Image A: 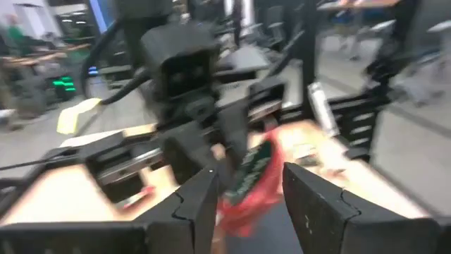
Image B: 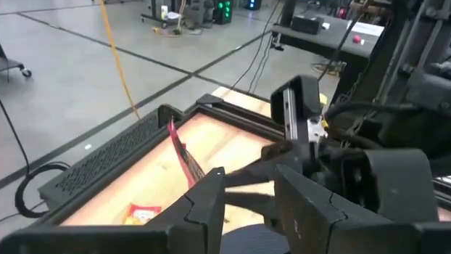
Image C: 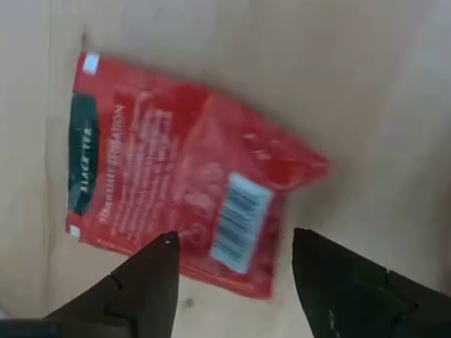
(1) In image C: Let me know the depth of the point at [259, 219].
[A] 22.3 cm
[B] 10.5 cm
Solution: B
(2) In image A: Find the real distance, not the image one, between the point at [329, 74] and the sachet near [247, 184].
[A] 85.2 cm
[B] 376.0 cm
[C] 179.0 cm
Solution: B
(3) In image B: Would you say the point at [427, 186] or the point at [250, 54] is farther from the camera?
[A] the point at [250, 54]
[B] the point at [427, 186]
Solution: A
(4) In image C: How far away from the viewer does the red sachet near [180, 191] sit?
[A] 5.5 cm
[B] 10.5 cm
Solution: B
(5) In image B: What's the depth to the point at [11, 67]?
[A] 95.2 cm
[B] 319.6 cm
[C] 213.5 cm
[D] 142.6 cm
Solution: C
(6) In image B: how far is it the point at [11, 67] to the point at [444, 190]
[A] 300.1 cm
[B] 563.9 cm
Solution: A
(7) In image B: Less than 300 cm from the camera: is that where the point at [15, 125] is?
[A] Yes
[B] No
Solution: A
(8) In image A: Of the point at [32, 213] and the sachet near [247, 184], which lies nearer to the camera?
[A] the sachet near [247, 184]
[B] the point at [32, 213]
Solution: A
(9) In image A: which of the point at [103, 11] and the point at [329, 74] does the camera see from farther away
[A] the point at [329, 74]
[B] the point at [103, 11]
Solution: A
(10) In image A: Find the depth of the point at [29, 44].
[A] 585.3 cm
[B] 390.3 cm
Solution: B
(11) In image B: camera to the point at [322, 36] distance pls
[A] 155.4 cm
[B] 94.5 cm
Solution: B
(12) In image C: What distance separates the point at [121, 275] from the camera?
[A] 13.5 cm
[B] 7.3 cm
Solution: B
